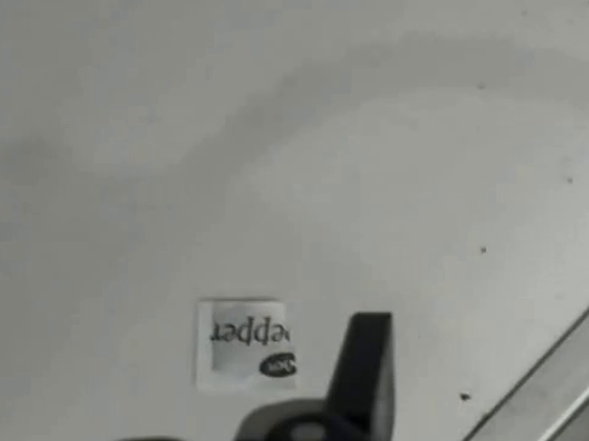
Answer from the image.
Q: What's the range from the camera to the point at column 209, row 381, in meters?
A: The camera is 0.255 meters from the point at column 209, row 381.
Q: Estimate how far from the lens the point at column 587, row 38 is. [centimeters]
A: The depth is 23.7 centimeters.
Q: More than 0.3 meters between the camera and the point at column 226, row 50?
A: No.
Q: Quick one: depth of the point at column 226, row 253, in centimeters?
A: The point at column 226, row 253 sits about 25.2 centimeters away.
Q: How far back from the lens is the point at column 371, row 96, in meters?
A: The point at column 371, row 96 sits about 0.245 meters away.
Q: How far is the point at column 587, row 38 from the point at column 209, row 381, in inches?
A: Best guess: 5.6 inches.
